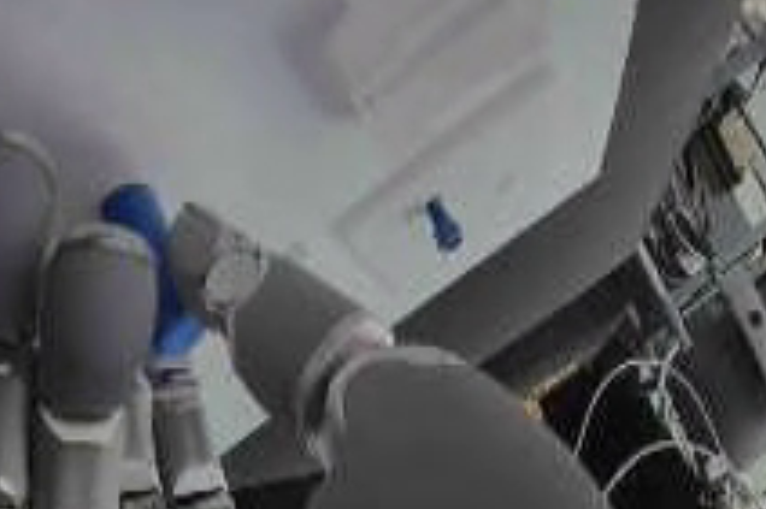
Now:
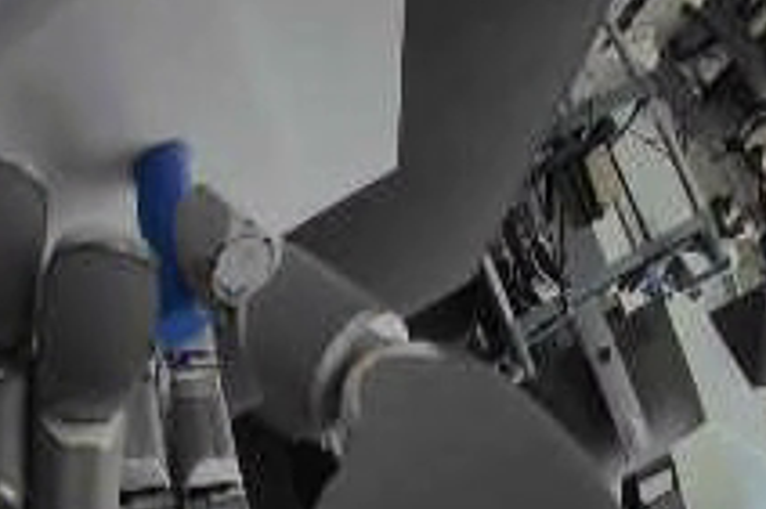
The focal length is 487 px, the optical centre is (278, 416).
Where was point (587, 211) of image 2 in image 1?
[725, 177]
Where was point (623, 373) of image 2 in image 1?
out of view
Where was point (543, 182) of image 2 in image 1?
[681, 155]
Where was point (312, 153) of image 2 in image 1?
[558, 173]
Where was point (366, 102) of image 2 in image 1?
[590, 140]
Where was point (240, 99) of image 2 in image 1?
[537, 149]
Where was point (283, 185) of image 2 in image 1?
[538, 195]
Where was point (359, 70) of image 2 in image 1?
[590, 124]
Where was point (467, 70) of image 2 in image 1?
[642, 109]
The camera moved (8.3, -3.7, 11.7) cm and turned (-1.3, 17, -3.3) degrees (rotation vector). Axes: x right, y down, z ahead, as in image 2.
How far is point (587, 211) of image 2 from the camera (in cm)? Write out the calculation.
In image 1: (725, 177)
Lens distortion: too large to triangulate
Estimated depth ≈ 111.9 cm
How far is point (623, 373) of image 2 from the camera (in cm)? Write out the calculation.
In image 1: out of view, so can't triangulate
Estimated depth ≈ 109.2 cm
